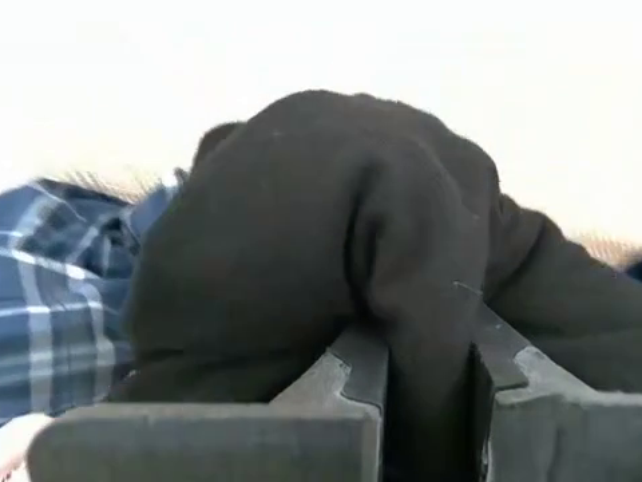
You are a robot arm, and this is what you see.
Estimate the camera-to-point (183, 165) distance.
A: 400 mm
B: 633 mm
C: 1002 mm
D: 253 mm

D

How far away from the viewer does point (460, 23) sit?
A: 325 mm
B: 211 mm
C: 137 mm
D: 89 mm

A

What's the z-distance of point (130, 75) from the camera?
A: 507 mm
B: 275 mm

B

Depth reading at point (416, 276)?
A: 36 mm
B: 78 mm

B

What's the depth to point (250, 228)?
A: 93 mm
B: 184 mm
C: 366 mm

A

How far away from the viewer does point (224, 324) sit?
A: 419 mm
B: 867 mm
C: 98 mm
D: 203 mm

C

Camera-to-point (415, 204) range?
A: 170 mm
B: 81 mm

B

